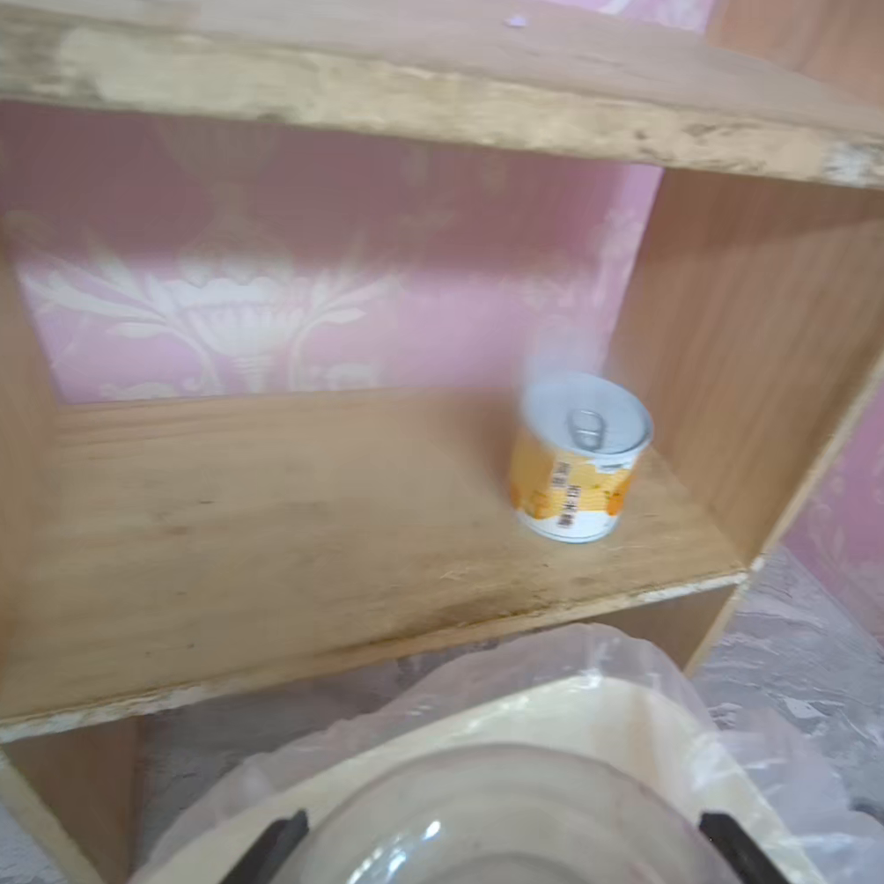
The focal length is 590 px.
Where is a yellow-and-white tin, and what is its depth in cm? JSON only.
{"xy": [584, 438], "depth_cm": 31.6}
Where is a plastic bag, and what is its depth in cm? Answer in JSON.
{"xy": [872, 872], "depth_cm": 19.2}
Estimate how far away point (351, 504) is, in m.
0.34
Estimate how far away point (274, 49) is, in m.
0.13
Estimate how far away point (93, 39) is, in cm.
11.4
